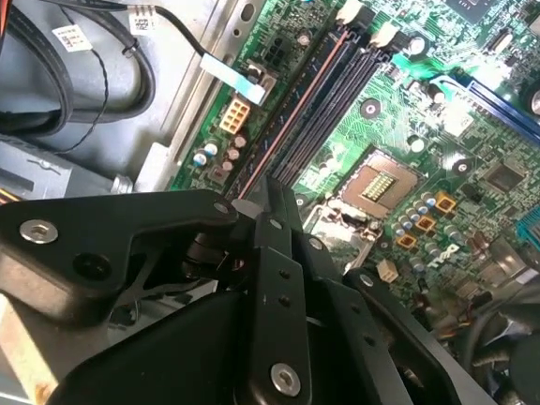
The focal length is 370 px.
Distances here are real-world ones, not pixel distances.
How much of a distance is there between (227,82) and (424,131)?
4.77 inches

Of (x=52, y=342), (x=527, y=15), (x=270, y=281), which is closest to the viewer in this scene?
(x=52, y=342)

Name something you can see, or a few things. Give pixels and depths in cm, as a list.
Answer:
- ram (284,109): 19.8 cm

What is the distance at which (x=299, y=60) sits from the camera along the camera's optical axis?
7.81 inches

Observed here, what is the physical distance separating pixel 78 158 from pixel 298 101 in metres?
0.158

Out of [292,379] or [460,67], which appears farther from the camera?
[460,67]

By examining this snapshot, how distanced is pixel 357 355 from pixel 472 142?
0.199m

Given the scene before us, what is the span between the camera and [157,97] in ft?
0.737

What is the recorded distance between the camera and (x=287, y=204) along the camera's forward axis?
0.486ft

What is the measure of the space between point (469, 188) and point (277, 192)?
159mm

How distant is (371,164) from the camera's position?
0.771 ft

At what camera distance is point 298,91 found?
0.619 feet

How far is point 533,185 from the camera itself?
0.809 feet

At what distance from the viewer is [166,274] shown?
10.2 centimetres

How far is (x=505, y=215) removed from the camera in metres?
0.260

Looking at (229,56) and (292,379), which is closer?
(292,379)

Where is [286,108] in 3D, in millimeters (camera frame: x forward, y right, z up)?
(196, 9, 50)

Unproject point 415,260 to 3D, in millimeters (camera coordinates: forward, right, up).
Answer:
(280, 109, -43)
